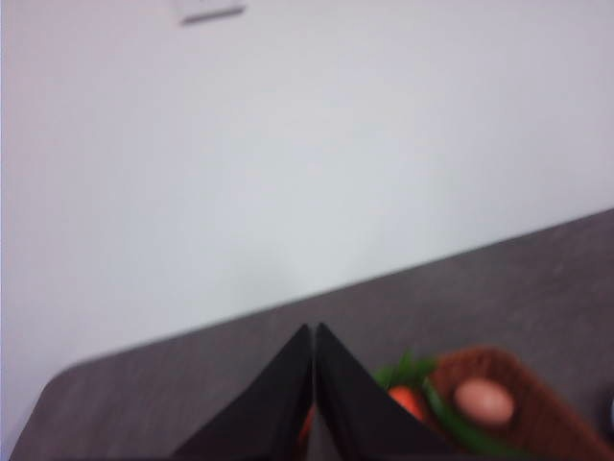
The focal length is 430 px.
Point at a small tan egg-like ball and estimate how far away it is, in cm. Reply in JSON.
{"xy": [484, 401], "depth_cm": 45.2}
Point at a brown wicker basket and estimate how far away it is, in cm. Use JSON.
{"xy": [537, 404], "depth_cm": 43.8}
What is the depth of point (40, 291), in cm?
68.8
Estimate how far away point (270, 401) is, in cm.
8.2
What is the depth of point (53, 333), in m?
0.716
